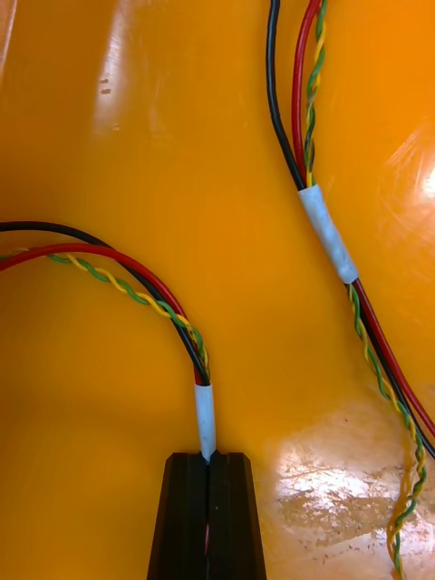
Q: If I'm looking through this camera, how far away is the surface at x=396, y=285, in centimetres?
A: Maybe 8.7 cm.
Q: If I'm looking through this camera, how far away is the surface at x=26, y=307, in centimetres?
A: Maybe 8.9 cm.
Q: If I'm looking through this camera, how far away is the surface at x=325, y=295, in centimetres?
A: Maybe 8.7 cm.
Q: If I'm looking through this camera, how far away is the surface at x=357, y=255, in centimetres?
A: Maybe 8.5 cm.
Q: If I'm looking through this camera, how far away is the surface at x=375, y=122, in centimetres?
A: Maybe 7.8 cm.
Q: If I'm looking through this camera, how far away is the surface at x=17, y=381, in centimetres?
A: Maybe 9.4 cm.
